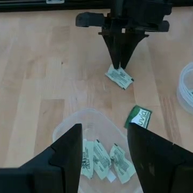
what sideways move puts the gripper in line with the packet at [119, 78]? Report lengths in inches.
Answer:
right by 2.2 in
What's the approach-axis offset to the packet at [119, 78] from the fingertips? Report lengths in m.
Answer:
0.258 m
